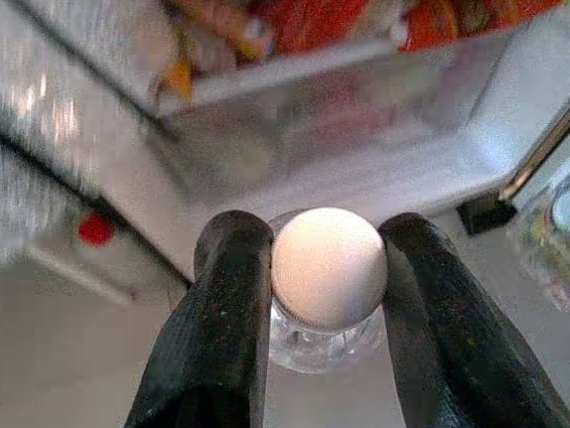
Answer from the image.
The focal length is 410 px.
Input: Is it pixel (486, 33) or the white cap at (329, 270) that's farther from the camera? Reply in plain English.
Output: Between pixel (486, 33) and the white cap at (329, 270), the more distant from the lens is pixel (486, 33).
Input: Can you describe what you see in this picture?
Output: Two dark gripper fingers are around a clear container with a pale round lid, with a white shelf holding colourful packaged items behind it.
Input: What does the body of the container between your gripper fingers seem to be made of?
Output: Clear plastic or glass
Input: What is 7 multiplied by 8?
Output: 7 multiplied by 8 is 56.
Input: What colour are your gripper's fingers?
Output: Black
